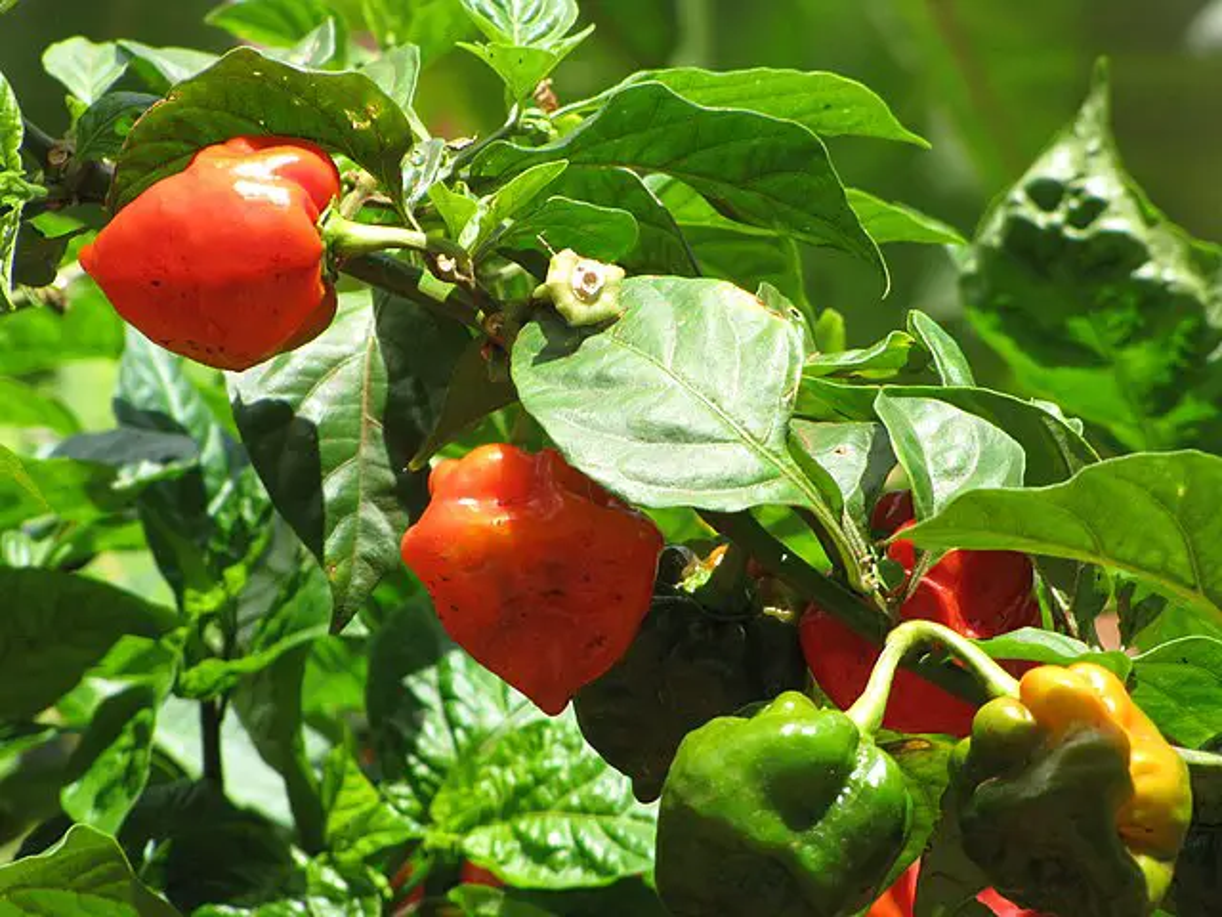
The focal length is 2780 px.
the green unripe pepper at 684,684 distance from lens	0.457 metres
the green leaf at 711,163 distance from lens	0.475 metres
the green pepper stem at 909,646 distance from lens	0.415 metres
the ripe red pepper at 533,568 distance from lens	0.449 metres
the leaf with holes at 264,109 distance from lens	0.454 metres
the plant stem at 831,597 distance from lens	0.443 metres
